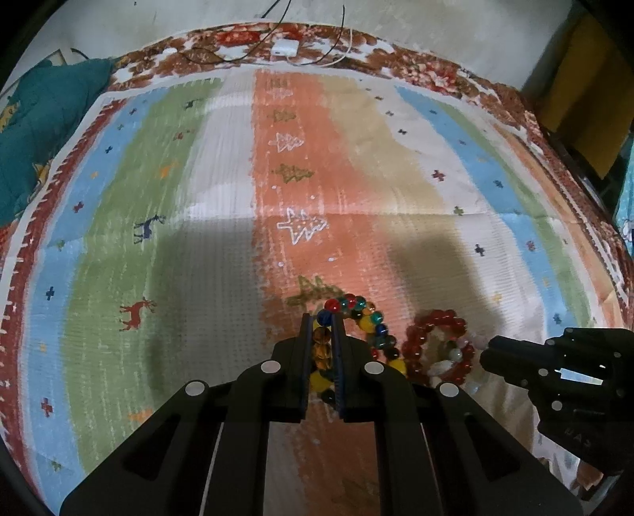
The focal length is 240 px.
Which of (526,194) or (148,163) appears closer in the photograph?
(148,163)

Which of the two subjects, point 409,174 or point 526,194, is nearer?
point 409,174

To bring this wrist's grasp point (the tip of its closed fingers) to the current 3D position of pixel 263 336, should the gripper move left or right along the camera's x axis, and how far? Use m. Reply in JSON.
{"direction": "left", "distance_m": 0.040}

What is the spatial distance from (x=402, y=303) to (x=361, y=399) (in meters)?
0.133

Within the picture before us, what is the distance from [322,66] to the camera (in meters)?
0.446

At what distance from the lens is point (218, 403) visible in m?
0.065

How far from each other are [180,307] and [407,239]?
0.206 m

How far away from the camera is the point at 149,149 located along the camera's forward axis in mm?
234

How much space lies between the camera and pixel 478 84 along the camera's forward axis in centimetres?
61.8

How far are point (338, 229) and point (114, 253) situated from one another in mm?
211

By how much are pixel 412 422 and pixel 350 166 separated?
263mm

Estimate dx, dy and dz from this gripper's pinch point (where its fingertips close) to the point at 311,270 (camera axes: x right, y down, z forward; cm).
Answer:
(-0.7, -2.9, 6.0)

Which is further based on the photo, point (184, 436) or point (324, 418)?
point (324, 418)

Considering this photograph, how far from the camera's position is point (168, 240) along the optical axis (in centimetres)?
17.9

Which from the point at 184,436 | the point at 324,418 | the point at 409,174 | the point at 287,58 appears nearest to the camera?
the point at 184,436

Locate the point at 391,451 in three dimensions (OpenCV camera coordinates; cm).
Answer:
(1.7, 4.6, 4.5)

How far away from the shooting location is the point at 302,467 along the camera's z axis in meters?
0.115

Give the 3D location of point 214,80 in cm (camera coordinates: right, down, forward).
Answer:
(-21.1, -35.9, 34.9)

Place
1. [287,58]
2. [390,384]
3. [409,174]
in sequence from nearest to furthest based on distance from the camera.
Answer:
1. [390,384]
2. [409,174]
3. [287,58]

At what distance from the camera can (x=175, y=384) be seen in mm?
127

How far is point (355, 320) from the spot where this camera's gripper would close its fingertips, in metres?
0.052

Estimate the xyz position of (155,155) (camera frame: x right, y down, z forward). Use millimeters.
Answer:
(-206, -132, 229)

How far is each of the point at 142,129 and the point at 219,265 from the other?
0.291m

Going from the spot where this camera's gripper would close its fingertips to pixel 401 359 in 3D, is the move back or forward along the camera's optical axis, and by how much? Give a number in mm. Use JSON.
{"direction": "forward", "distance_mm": 35}

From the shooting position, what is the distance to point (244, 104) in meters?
0.307

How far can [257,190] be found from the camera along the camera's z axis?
22.2 cm

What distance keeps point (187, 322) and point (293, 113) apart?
31.0 cm
